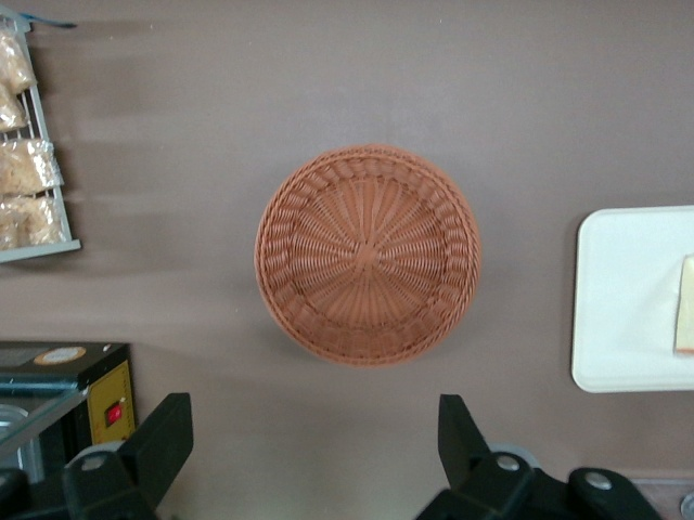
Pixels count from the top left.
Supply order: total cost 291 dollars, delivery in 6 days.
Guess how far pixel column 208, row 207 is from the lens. I'd say 60.1 cm.
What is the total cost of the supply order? The total cost of the supply order is 291 dollars.
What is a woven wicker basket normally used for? It is normally used for holding or serving things such as bread or fruit.
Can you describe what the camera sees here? A round woven item sits in the middle of a plain grey surface, with part of a pale tray on the right. On the left are a rack holding clear-wrapped packages and a black and yellow machine. Black gripper parts reach in along the bottom edge.
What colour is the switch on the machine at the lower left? Red.
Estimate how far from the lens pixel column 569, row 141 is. Maybe 56.4 cm.
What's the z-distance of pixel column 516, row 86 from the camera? Maybe 55.5 cm.
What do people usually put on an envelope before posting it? A postage stamp.
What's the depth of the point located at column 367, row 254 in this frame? Looks like 58.9 cm.
